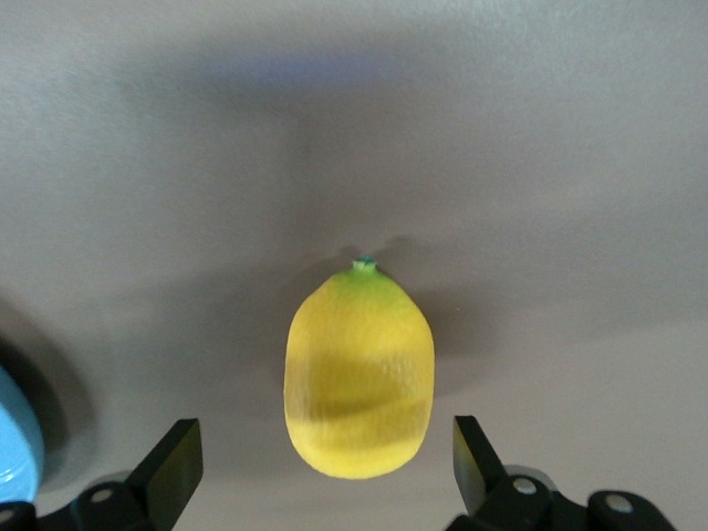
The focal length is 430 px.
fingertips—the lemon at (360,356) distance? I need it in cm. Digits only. 3
